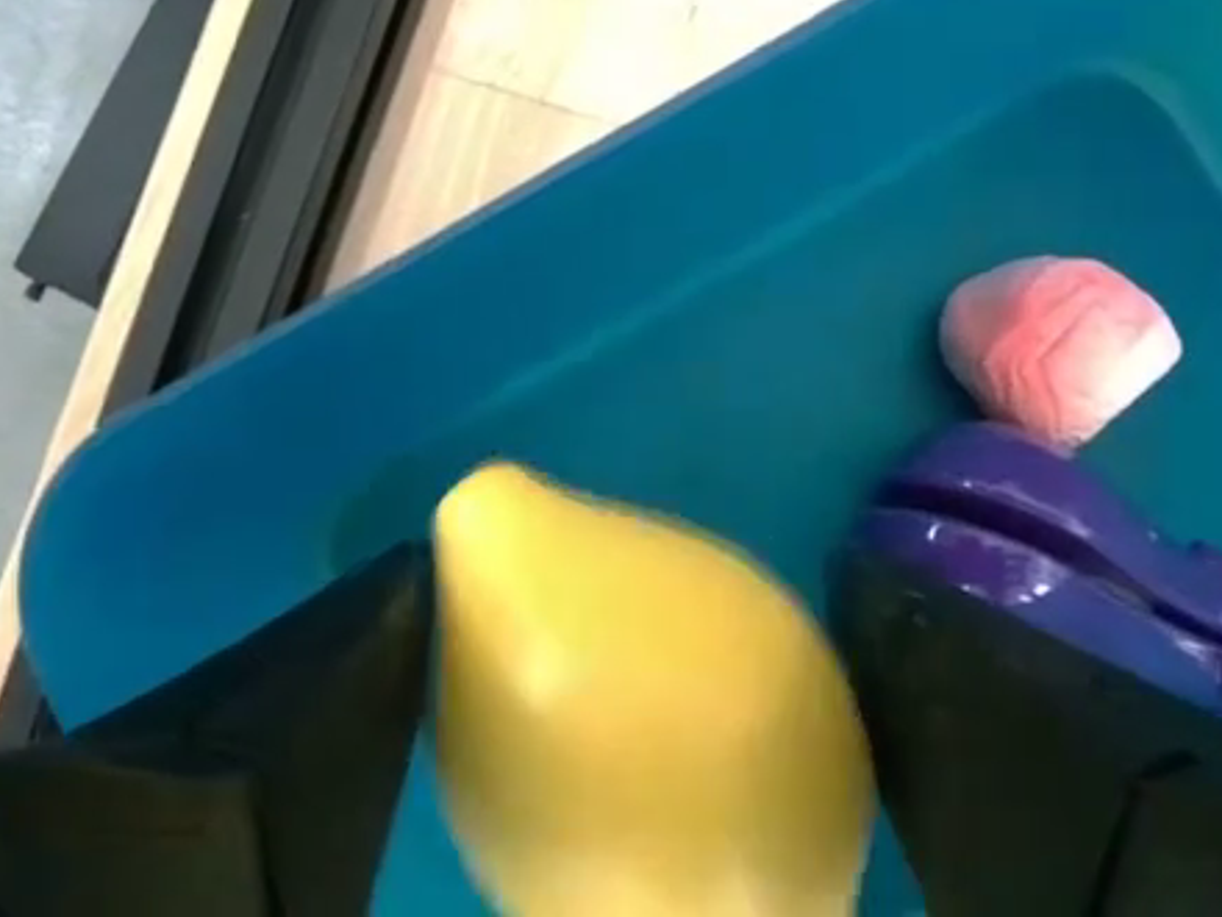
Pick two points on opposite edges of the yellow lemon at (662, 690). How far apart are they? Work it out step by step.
Real size ≈ 3.8 cm
Edges: (440, 690), (848, 690)
Size in pixels = 848 - 440 = 408 px
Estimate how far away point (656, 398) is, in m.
0.151
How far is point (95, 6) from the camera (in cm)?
105.8
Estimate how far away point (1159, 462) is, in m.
0.145
